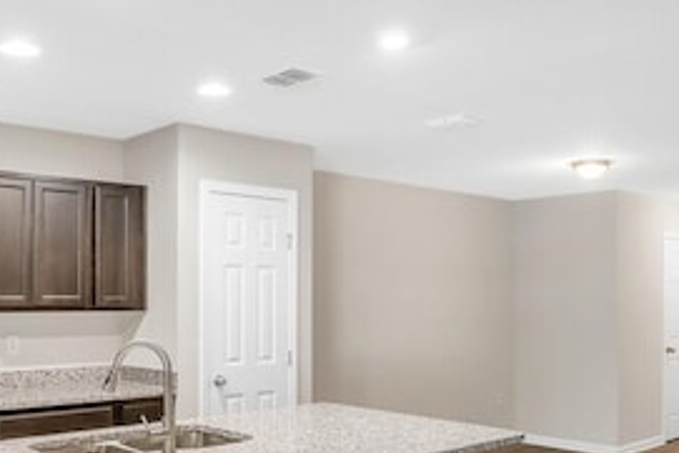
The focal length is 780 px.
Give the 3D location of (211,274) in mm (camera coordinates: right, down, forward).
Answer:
(-778, 296, 4636)

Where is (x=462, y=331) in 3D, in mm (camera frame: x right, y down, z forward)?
(1140, 1012, 7377)

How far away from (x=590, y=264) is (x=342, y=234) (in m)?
2.64

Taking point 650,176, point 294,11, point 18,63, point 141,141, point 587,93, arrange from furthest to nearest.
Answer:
point 650,176
point 141,141
point 587,93
point 18,63
point 294,11

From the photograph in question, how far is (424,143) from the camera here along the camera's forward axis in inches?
211

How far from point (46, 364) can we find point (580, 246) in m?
5.13

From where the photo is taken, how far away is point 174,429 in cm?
273

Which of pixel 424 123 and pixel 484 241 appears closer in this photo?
pixel 424 123

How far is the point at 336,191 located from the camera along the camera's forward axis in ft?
20.9

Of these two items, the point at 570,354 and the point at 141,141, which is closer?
the point at 141,141

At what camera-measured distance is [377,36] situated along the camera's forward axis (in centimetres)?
324

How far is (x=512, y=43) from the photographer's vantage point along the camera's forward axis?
11.0 feet

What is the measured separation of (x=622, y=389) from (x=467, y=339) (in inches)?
57.9

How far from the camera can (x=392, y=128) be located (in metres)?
4.91

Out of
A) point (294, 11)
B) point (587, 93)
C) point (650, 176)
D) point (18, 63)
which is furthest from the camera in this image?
point (650, 176)

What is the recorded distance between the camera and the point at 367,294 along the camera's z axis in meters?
6.50

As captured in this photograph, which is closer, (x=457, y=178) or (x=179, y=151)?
(x=179, y=151)

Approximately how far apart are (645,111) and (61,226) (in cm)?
339

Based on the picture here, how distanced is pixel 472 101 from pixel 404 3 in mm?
1469

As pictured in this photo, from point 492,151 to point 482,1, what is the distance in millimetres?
2800

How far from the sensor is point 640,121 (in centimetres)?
478

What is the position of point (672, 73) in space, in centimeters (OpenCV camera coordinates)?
(154, -69, 384)

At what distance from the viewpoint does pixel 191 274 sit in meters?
4.55
